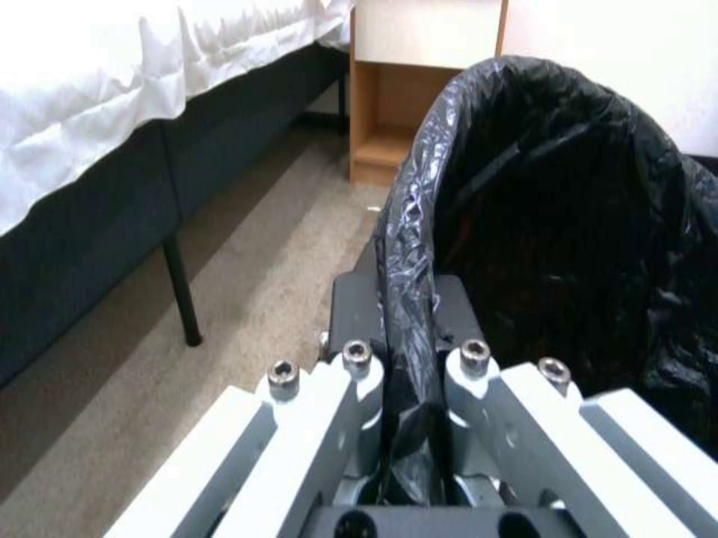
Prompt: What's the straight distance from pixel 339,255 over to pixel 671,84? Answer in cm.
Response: 115.9

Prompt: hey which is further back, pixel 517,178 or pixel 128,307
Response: pixel 128,307

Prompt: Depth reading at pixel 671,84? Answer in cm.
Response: 115.2

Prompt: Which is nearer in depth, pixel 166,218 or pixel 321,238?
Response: pixel 166,218

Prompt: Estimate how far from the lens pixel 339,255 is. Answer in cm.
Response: 89.1

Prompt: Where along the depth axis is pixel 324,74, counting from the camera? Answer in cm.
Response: 111.3

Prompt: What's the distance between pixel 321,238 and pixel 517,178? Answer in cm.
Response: 77.1

